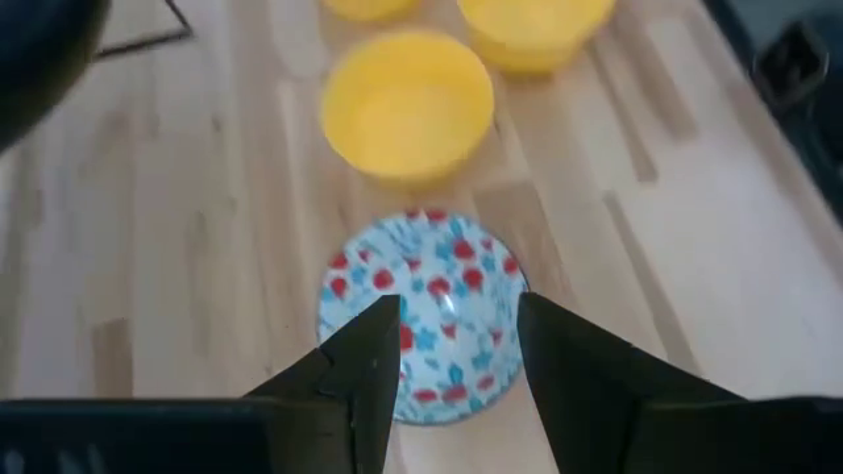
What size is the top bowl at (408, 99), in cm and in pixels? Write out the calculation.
Physical size: about 11.6 cm
Opposite edges: (357, 168), (457, 43)
Apparent size = sqrt((457 - 357)^2 + (168 - 43)^2) = 160 px
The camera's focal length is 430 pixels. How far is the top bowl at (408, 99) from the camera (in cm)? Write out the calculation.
Depth = focal length * physical size / apparent size = 430 * 11.6 / 160 = 31.2 cm
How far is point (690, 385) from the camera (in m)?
0.062
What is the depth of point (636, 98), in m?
0.330
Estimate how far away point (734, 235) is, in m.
0.289
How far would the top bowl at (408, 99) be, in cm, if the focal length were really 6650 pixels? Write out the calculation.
Depth = focal length * physical size / apparent size = 6650 * 11.6 / 160 = 482.1 cm
